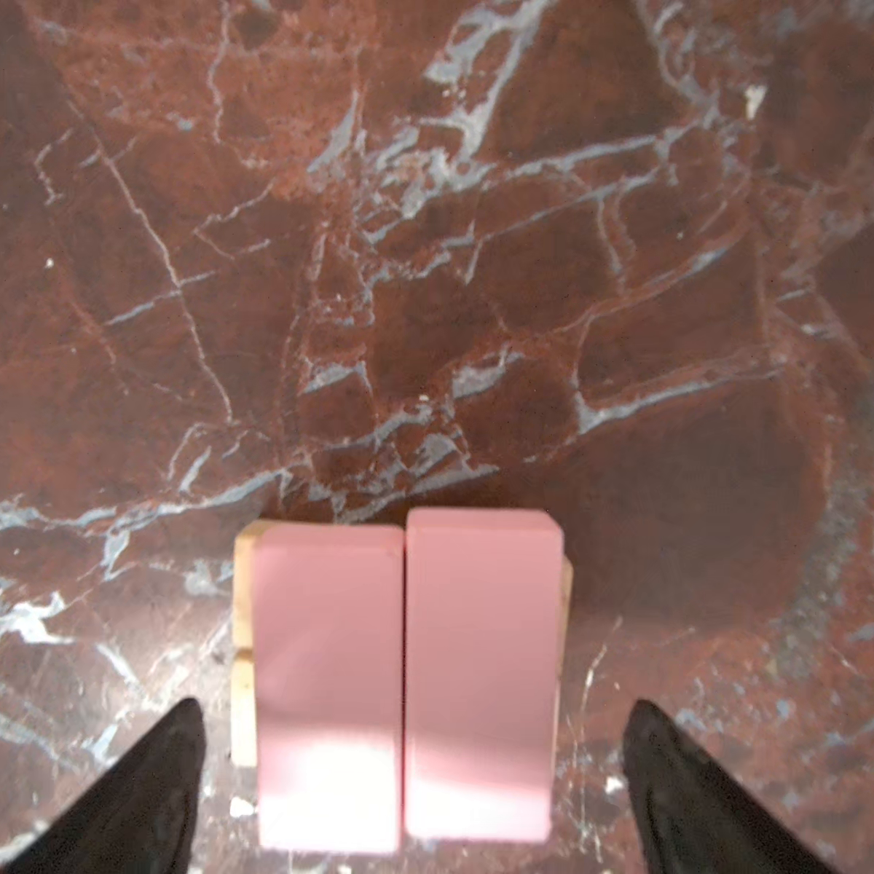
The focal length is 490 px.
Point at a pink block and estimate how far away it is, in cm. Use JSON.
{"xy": [482, 556], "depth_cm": 9.4}
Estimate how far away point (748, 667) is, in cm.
12.5
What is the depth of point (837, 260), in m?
0.114
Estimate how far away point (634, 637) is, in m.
0.125
